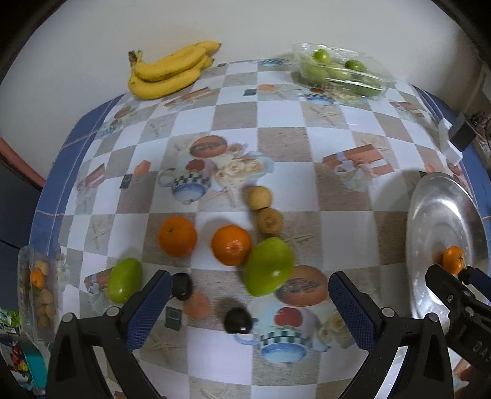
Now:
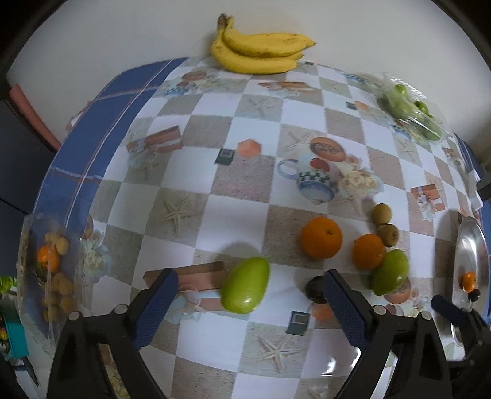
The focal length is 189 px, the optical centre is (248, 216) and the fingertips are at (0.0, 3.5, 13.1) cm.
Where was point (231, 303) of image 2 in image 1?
[110, 294]
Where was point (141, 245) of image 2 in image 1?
[82, 259]
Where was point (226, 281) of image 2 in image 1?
[110, 278]
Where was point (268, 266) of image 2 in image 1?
[140, 265]
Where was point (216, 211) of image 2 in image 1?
[118, 226]
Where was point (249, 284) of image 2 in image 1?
[117, 279]
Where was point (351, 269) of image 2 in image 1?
[220, 265]
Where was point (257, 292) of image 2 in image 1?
[125, 285]
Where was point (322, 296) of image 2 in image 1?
[181, 292]
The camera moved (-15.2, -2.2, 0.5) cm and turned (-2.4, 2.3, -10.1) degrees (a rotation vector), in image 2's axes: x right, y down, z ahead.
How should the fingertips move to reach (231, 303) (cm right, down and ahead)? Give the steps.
Match in image 1: (110, 294)
Lens distortion: too large to triangulate
Estimated depth ≈ 14.2 cm
Right of the camera ≈ -1.4 cm
Down from the camera ≈ 7.1 cm
Offset = (right, down, depth) − fingertips = (-1.4, 7.1, 14.2) − (0.0, 3.5, 13.1) = (-1.4, 3.6, 1.1) cm
Is that point where the fingertips would close? no
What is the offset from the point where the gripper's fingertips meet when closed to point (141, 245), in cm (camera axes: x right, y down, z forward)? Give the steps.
Match in image 1: (82, 259)
Lens distortion: too large to triangulate
Estimated depth ≈ 19.0 cm
Right of the camera ≈ -12.4 cm
Down from the camera ≈ 3.4 cm
Offset = (right, down, depth) − fingertips = (-12.4, 3.4, 19.0) − (0.0, 3.5, 13.1) = (-12.4, -0.1, 5.9) cm
Is that point where the fingertips would close? no
